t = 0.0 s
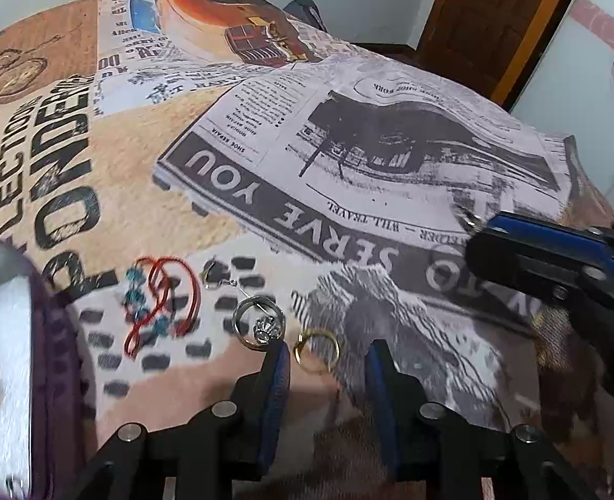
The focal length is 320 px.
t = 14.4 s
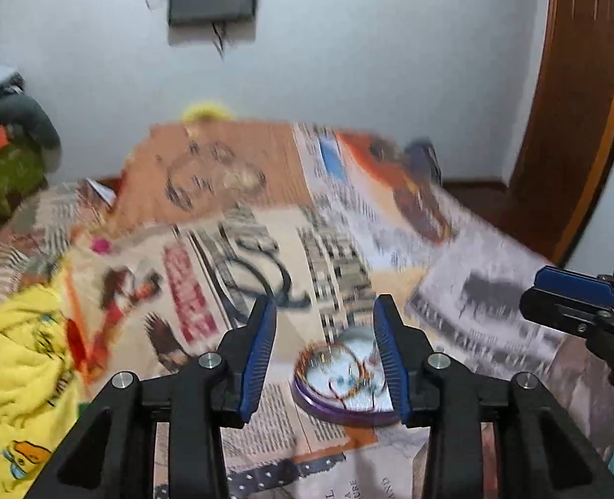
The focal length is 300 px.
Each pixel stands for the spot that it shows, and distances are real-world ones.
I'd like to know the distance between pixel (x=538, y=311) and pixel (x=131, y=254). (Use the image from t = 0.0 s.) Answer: 187 millimeters.
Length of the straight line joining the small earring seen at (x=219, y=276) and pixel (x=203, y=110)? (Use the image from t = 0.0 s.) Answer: 105 millimeters.
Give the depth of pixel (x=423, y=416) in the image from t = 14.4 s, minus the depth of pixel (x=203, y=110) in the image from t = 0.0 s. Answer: -107 millimeters.
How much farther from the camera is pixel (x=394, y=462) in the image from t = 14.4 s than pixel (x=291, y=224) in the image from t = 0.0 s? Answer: 43 millimeters.
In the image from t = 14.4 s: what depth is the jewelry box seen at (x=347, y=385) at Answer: 244 millimeters.
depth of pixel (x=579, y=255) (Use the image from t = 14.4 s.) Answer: 905 millimeters.
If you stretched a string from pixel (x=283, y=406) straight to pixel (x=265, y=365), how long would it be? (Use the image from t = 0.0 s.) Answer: 16 millimeters.
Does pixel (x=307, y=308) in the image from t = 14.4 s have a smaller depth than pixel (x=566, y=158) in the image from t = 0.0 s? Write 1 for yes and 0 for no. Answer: 0
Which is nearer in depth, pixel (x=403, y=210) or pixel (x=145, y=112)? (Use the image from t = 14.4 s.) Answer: Pixel (x=403, y=210).
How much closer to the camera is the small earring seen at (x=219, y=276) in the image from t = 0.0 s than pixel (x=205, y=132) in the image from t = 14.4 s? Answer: 583 millimeters.
